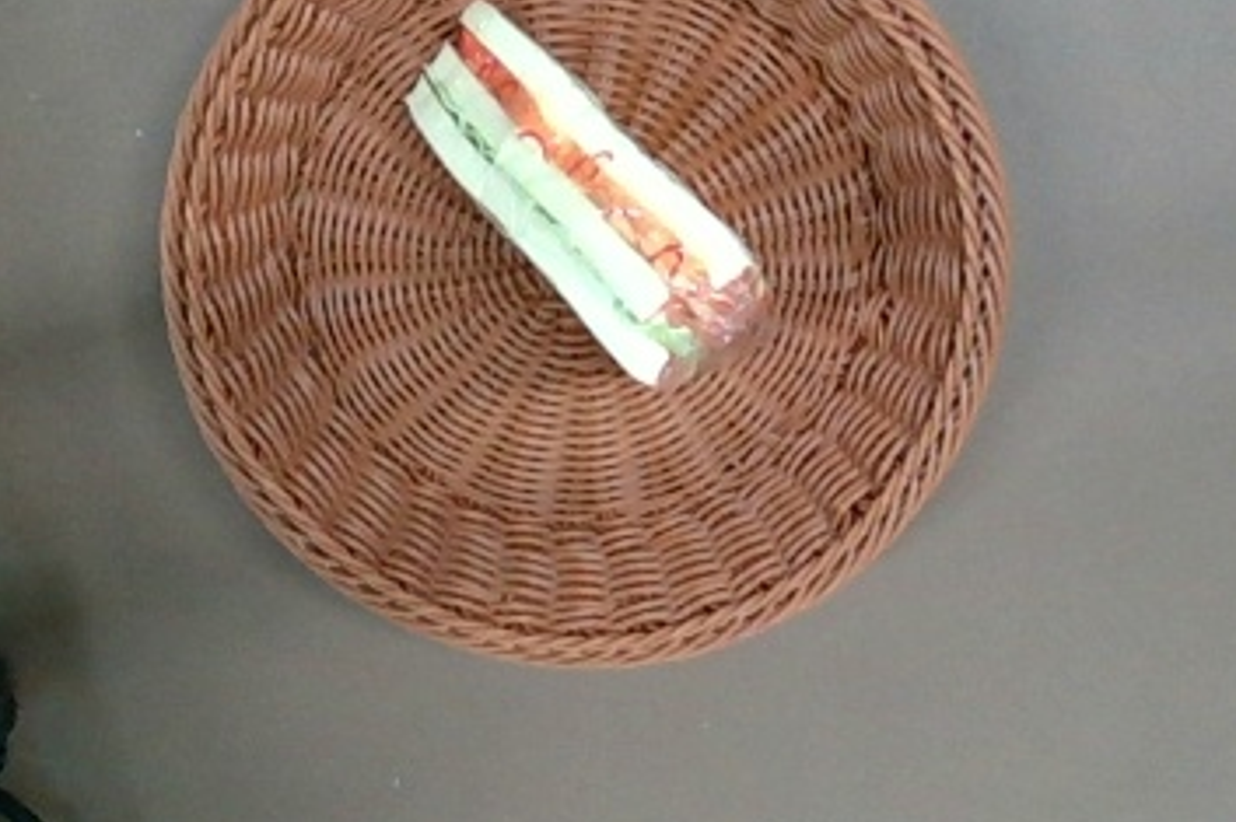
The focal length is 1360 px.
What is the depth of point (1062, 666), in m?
0.56
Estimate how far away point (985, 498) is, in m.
0.55
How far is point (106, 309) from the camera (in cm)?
53.6
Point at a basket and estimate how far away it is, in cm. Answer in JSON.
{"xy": [404, 400], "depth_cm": 52.6}
